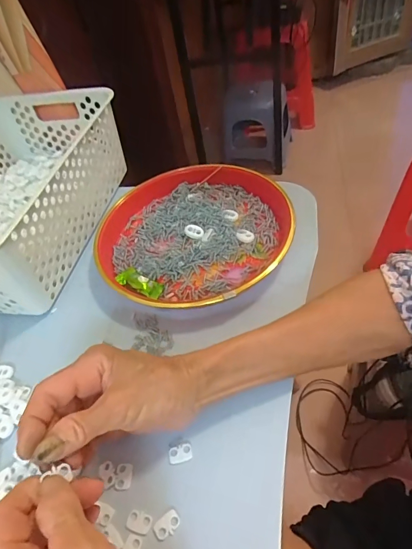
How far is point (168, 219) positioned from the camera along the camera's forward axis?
1.511ft

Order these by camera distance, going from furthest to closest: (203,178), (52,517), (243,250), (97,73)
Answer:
1. (97,73)
2. (203,178)
3. (243,250)
4. (52,517)

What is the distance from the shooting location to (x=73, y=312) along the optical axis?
405 millimetres

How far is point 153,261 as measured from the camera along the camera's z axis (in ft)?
1.357

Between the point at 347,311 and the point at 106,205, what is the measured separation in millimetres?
350

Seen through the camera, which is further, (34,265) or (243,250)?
(243,250)

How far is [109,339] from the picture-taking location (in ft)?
1.232

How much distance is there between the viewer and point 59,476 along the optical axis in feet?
0.748

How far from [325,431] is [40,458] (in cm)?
87.4

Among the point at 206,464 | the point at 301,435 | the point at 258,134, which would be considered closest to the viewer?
the point at 206,464

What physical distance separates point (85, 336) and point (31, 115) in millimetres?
364

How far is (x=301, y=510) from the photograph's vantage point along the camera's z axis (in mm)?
826

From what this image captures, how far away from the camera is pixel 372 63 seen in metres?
2.352

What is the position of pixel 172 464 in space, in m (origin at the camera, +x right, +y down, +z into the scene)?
(-0.026, 0.144, 0.285)

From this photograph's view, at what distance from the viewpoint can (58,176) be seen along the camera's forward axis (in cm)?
39.7

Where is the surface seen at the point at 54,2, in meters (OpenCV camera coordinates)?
(-0.547, -0.982, 1.355)

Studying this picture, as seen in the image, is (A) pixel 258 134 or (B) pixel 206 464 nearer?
(B) pixel 206 464

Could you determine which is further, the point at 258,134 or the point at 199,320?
the point at 258,134

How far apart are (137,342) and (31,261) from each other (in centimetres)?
13.1

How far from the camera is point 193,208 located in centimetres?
46.3

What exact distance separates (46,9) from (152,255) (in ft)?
4.757

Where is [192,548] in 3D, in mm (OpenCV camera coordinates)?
(-9, 182, 249)

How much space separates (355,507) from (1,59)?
0.689m
